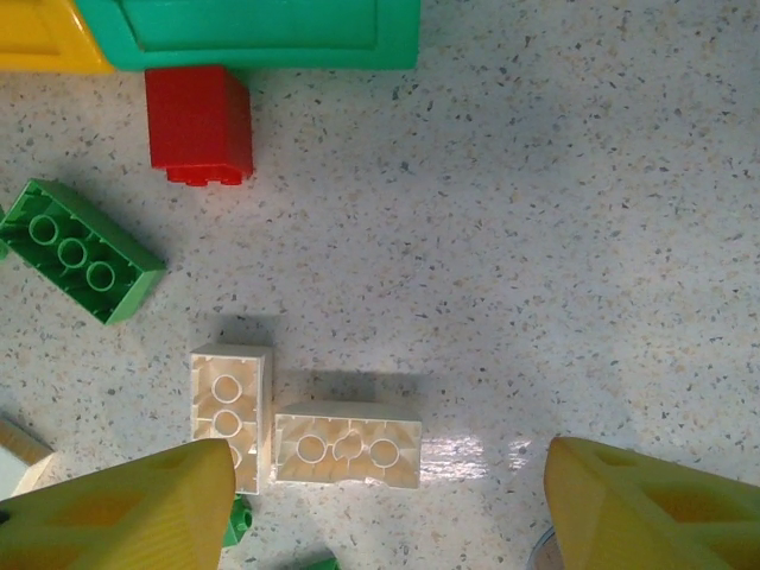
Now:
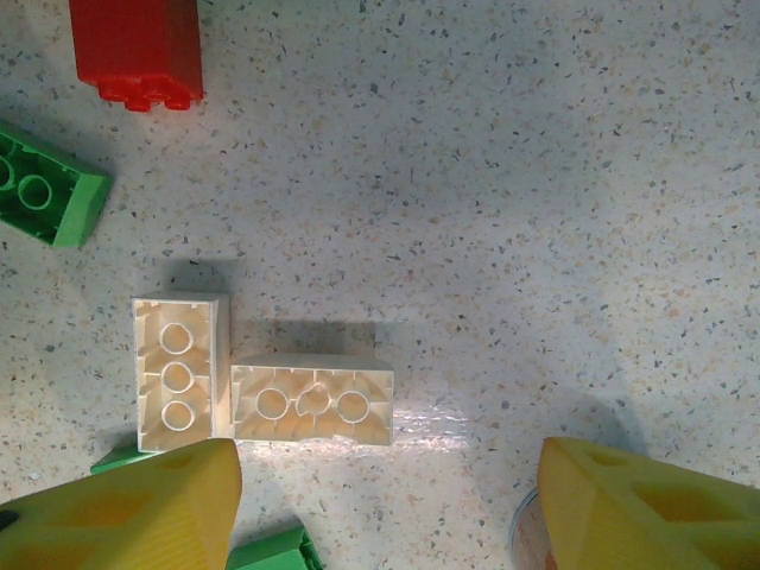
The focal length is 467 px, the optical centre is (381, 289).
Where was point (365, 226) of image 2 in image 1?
[395, 287]
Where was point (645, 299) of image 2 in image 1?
[652, 356]
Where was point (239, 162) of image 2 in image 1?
[283, 229]
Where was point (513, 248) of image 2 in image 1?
[530, 308]
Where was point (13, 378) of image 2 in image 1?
[78, 417]
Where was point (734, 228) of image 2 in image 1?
[735, 292]
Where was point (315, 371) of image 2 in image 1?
[350, 420]
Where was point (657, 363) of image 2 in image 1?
[664, 415]
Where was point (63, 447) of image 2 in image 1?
hidden
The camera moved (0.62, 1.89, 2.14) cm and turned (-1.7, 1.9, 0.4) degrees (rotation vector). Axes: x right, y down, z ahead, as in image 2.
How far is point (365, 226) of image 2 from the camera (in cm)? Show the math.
Same point in image 1: (395, 287)
Lens distortion: small
With the camera's turn undone = (395, 287) rotated by (1.7, -1.9, -0.4) degrees = (379, 273)
Shift in y = 273 - 226 = 47 px
Pixels from centre = 273 - 289 = -16 px
Depth = (focal length · move down - pixels from centre · move ahead) / shift = (467 · 1.89 - (-16) · 2.14) / 47 = (882.63 - (-34.24)) / 47 = 916.87 / 47 = 19.5 cm
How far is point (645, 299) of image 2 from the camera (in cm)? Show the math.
Same point in image 1: (652, 356)
Lens distortion: small
With the camera's turn undone = (652, 356) rotated by (1.7, -1.9, -0.4) degrees = (631, 339)
Shift in y = 339 - 299 = 40 px
Pixels from centre = 339 - 289 = 50 px
Depth = (focal length · move down - pixels from centre · move ahead) / shift = (467 · 1.89 - 50 · 2.14) / 40 = (882.63 - 107) / 40 = 775.63 / 40 = 19.4 cm
